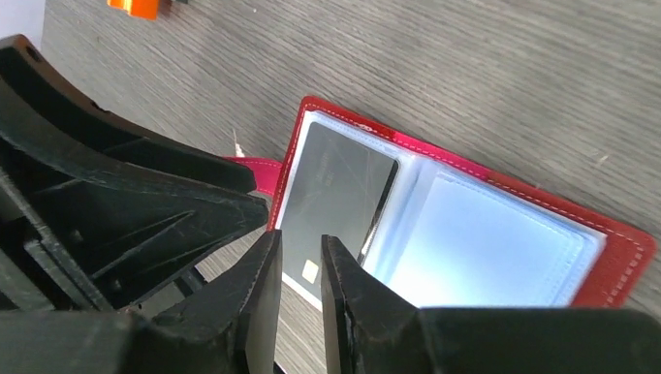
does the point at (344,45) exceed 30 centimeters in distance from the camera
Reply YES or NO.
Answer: NO
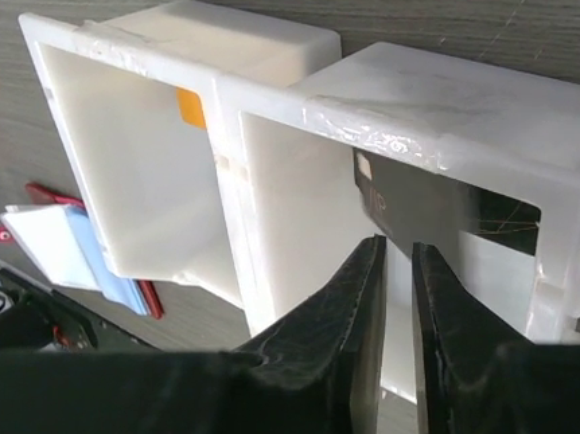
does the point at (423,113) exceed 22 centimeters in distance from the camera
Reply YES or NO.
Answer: NO
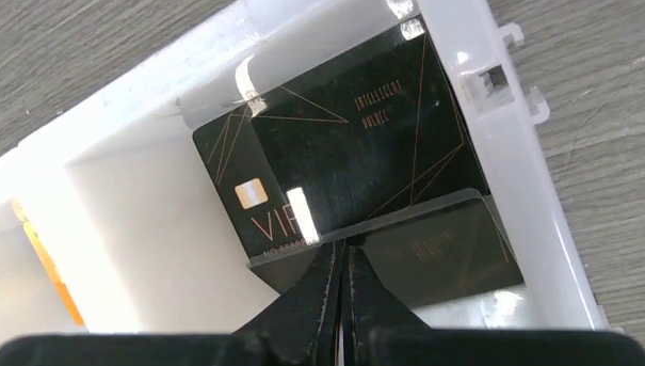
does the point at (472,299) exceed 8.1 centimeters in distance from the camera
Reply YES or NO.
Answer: YES
